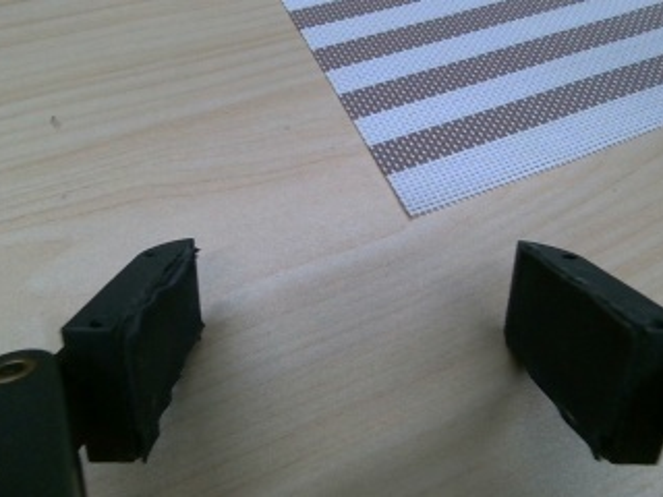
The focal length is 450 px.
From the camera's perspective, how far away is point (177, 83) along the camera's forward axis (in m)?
0.140

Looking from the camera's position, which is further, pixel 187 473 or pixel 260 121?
pixel 260 121

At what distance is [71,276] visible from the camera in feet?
0.353

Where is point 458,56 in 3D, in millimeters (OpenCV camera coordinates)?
(42, -64, 150)

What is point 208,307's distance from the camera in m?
0.106

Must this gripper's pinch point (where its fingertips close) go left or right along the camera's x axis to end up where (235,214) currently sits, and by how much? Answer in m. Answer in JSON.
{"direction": "left", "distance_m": 0.032}

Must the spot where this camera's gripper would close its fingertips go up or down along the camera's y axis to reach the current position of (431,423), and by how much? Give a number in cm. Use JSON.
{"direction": "down", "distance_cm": 3.1}

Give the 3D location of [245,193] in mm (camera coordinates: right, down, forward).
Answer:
(-23, -15, 121)

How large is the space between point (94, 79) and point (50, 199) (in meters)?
0.046

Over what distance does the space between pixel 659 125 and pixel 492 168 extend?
58 millimetres

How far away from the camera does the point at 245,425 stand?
0.309 feet

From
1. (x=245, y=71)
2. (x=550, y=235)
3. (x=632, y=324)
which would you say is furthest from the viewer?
(x=245, y=71)

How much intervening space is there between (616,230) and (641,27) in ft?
0.296

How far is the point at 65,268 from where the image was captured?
0.109m

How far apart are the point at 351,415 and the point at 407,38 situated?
0.124 metres

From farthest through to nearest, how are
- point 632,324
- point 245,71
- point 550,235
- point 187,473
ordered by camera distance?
point 245,71, point 550,235, point 187,473, point 632,324

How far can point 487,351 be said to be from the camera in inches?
4.12

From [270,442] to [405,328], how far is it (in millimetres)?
39

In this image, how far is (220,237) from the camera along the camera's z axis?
11.5 centimetres

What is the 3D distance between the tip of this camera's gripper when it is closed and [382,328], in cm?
1.5

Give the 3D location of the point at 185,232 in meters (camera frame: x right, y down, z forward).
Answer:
(-0.038, -0.004, 0.115)

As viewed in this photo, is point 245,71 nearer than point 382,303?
No

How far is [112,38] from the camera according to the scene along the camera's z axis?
14.9 cm

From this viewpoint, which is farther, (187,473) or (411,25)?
(411,25)

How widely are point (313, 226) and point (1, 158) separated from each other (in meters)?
0.092

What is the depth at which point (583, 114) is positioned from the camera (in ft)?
0.459

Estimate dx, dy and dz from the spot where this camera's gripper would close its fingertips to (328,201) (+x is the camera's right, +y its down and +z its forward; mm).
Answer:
(-7, -19, 8)
